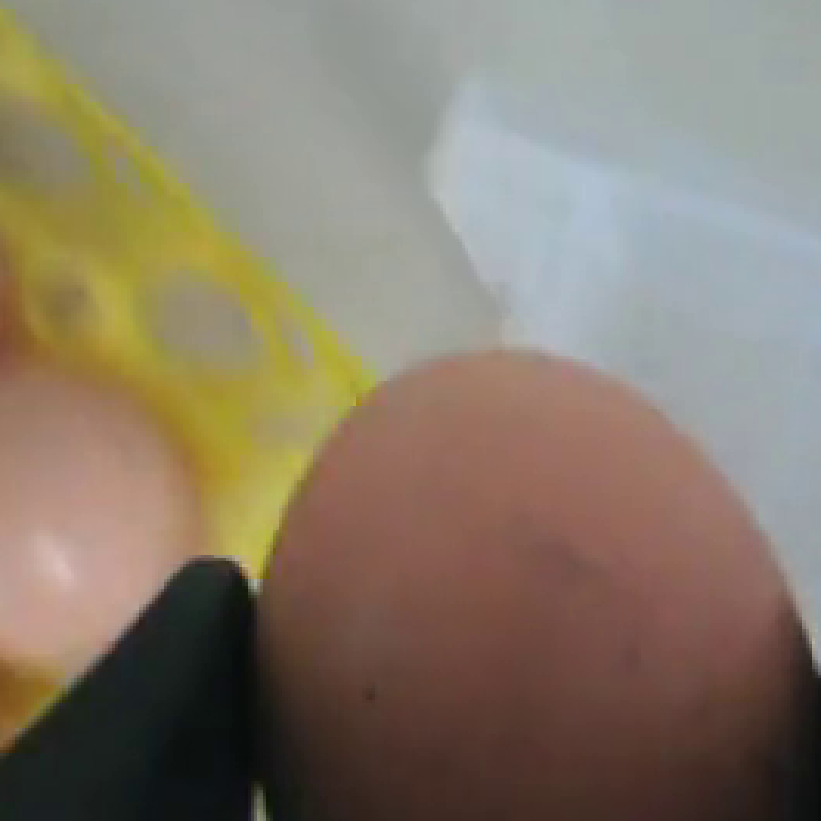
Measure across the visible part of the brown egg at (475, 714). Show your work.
True size ≈ 3.9 cm
Endpoints: (265, 718), (817, 708)
Size in pixels = √((817 - 265)² + (718 - 708)²) = 552 px
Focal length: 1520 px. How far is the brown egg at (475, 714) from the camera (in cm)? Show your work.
Depth = focal length × true size / size in pixels = 1520 × 3.9 / 552 = 10.7 cm
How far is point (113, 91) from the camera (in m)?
0.306
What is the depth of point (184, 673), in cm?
9.7
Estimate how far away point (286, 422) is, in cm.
25.8
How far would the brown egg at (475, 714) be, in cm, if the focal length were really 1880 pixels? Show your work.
Depth = focal length × true size / size in pixels = 1880 × 3.9 / 552 = 13.3 cm
